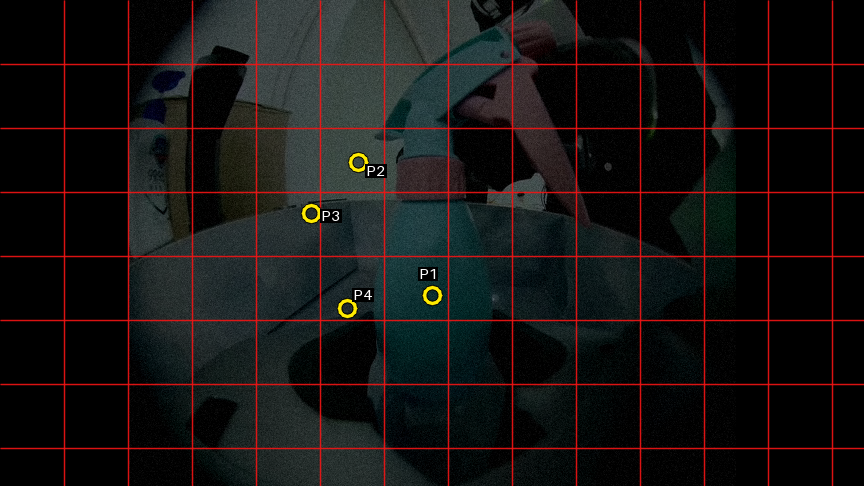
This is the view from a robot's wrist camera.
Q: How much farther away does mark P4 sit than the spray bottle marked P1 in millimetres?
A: 114 mm.
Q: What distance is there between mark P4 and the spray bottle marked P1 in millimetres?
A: 176 mm.
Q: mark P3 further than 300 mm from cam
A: No.
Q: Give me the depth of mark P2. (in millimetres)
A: 650 mm.
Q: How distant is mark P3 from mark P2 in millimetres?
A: 652 mm.
